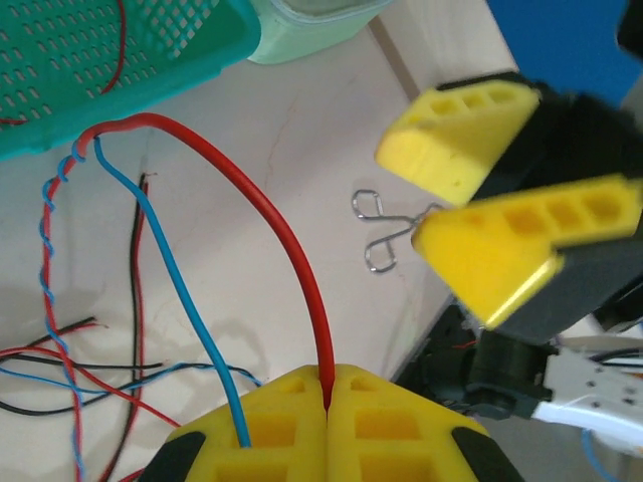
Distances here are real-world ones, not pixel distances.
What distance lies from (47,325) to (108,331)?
4.0 cm

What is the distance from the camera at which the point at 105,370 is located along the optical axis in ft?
0.992

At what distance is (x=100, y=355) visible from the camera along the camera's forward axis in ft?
0.991

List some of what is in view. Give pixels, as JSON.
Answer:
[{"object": "blue cable", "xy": [181, 291]}]

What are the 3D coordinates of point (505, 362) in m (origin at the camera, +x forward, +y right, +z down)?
(0.393, 0.184, 0.122)

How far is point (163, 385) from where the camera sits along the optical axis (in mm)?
324

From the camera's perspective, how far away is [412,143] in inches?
5.95

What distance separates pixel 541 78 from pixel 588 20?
0.258 ft

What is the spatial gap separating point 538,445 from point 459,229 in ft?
2.004

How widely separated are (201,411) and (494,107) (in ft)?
1.053

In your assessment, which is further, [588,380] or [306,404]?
[588,380]

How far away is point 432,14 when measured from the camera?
573mm

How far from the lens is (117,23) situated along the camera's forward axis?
0.353 m

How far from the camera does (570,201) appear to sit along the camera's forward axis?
0.118 metres

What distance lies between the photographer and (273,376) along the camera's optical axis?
383 mm

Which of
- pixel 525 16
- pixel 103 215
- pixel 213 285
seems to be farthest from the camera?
pixel 525 16

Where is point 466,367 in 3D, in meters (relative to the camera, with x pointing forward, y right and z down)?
(0.426, 0.156, 0.137)

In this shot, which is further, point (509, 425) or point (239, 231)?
point (509, 425)
